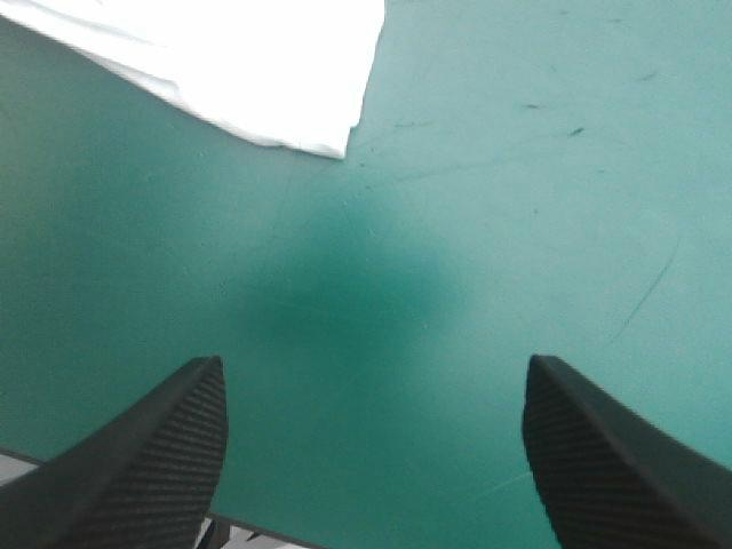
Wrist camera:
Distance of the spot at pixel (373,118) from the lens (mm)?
Approx. 205 mm

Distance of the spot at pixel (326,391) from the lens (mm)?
Approx. 214 mm

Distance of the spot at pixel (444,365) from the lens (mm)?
Approx. 215 mm

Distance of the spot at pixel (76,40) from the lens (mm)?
Approx. 192 mm

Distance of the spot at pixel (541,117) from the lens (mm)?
Approx. 208 mm

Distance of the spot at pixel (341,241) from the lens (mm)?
Approx. 209 mm

